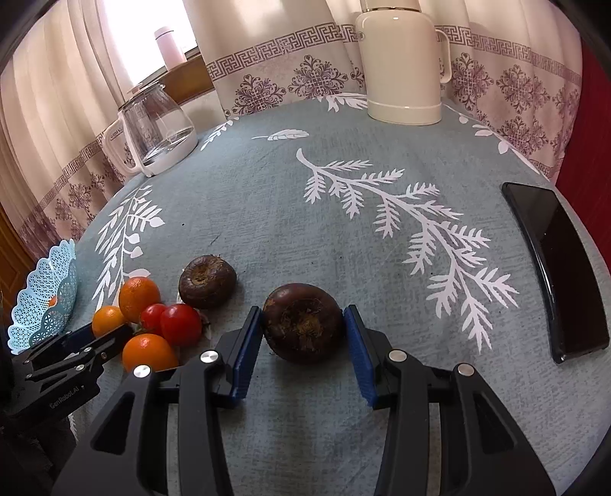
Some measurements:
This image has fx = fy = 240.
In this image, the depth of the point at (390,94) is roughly 0.265 metres.
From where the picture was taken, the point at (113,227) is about 0.305 metres away.
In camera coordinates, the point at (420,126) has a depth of 0.270 metres.
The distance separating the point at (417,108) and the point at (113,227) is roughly 0.518 metres.
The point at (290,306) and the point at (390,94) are 0.322 metres apart.
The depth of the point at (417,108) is 0.261 metres.
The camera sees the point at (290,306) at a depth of 0.110 metres.
